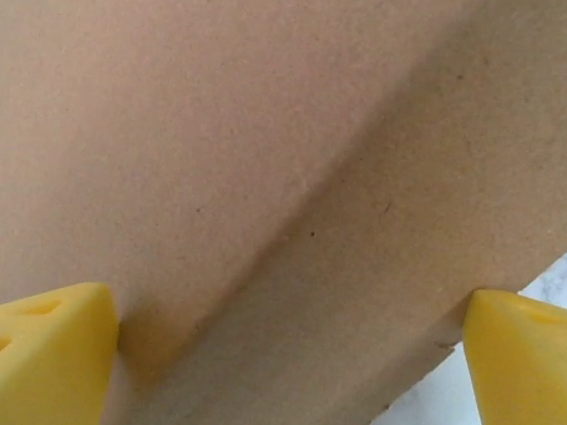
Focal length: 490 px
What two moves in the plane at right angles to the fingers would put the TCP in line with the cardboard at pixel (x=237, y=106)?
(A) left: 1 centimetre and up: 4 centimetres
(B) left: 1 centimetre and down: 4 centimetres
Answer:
A
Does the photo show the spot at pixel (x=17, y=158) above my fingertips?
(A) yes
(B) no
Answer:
A
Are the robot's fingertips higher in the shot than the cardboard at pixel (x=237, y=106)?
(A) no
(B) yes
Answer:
A
